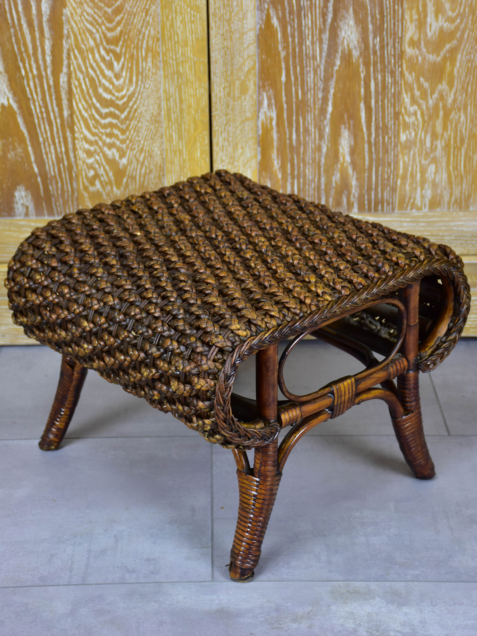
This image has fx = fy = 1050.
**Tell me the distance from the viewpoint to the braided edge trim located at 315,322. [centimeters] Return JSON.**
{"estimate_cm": 125.4}

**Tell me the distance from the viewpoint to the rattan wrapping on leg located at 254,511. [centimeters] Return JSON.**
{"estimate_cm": 132.8}

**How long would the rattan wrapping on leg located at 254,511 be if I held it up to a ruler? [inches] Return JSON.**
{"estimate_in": 7.0}

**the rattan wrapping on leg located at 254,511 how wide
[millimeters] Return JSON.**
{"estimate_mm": 40}

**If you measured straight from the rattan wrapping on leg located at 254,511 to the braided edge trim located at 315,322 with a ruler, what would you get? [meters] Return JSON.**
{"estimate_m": 0.261}

